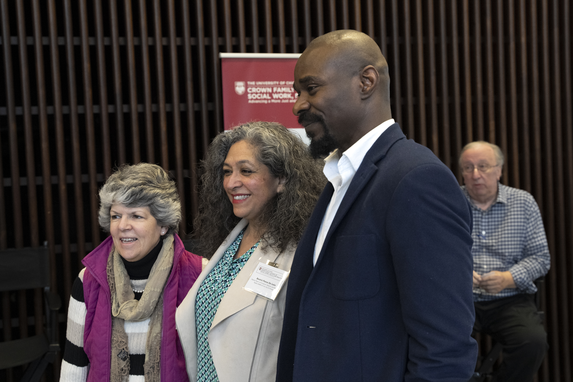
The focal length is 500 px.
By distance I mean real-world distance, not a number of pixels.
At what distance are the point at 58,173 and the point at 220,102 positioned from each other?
1.30 meters

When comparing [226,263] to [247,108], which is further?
[247,108]

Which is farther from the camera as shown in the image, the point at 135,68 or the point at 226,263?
the point at 135,68

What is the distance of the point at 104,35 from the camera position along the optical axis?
13.1 feet

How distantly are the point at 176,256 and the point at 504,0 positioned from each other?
3.70 metres

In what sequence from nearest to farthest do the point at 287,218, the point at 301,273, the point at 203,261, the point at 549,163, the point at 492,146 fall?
the point at 301,273 → the point at 287,218 → the point at 203,261 → the point at 492,146 → the point at 549,163

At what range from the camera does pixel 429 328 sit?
1.02 m

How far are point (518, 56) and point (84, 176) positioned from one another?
12.1 ft

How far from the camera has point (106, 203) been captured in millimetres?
2158

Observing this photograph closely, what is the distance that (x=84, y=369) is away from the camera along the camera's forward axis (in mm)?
2029

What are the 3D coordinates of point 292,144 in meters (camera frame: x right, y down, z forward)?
(0.02, -0.17, 1.92)

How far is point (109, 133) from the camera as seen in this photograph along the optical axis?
3.74 m

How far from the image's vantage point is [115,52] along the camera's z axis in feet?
12.1

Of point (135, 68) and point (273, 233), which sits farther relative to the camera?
point (135, 68)

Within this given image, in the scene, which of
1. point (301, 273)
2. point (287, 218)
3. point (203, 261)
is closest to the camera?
point (301, 273)

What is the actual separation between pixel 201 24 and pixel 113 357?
2.68 meters

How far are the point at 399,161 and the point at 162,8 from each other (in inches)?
132

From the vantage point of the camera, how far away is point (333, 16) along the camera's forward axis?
4.02 m

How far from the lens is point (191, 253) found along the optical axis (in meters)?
2.33

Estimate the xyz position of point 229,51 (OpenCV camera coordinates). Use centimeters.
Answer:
(-43, -106, 383)

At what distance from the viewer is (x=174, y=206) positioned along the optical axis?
220cm

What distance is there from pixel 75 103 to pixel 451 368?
337 cm

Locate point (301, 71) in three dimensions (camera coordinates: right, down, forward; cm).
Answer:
(4, -30, 126)
